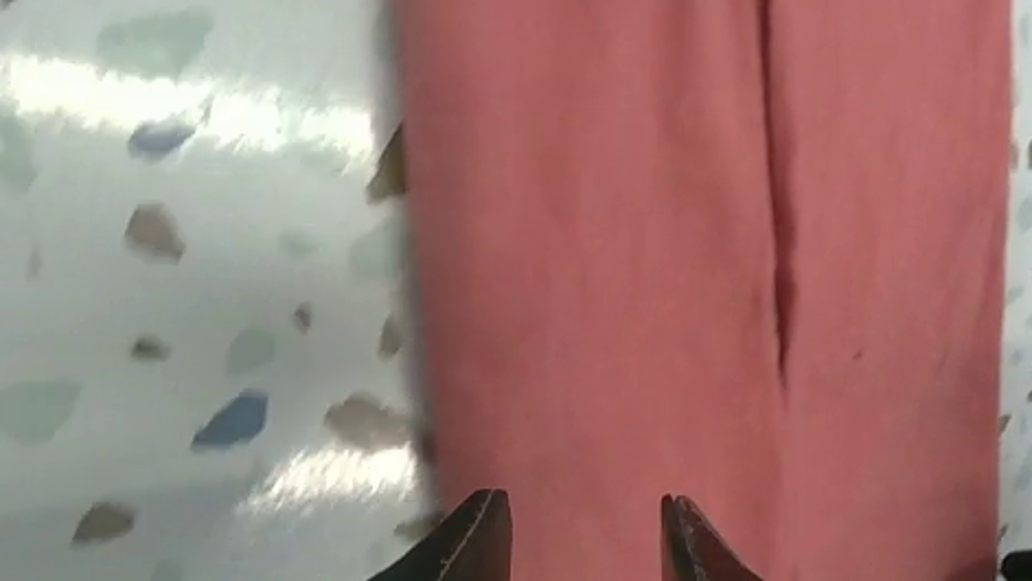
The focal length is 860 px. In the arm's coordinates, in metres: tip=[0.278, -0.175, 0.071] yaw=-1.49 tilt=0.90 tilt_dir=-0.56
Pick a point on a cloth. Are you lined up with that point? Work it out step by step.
Cloth: at (706, 64)
Where the gripper would land if it went straight down: (421, 437)
Offset right in the picture ≈ 0.087 m
Offset up in the picture ≈ 0.093 m
Picture right, in the arm's axes = (cos(yaw), sin(yaw)) = (cos(-1.49), sin(-1.49)) = (0.081, -0.997)
Picture up, in the arm's axes = (-sin(yaw), cos(yaw)) = (0.997, 0.081)
Move = offset right × picture right + offset up × picture up = 0.087 × (0.081, -0.997) + 0.093 × (0.997, 0.081) = (0.100, -0.079) m
Goal = tip + move = (0.278, -0.175) + (0.100, -0.079) = (0.378, -0.254) m
Length of the move = √(0.100² + (-0.079)²) = 0.127 m
Lined up (within 0.02 m)? 0.127 ≥ 0.02, so no
